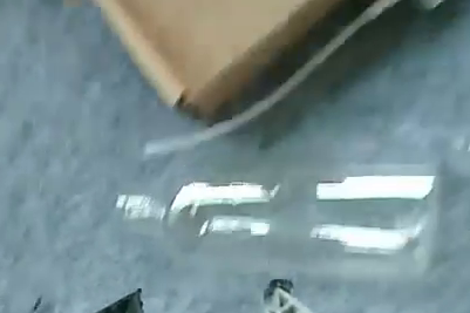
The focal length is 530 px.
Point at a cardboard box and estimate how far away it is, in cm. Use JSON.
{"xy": [202, 18], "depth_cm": 21.2}
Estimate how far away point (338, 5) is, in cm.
19.6
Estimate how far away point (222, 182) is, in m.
0.218
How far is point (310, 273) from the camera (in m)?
0.211
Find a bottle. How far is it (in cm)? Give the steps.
Pixel: (359, 225)
Edges: (145, 230), (434, 221)
Span in pixels = sqrt((434 - 145)^2 + (230 - 221)^2) = 289 px
Physical span ≈ 11.3 cm
Depth = focal length * physical span / span in pixels = 530 * 11.3 / 289 = 20.7 cm
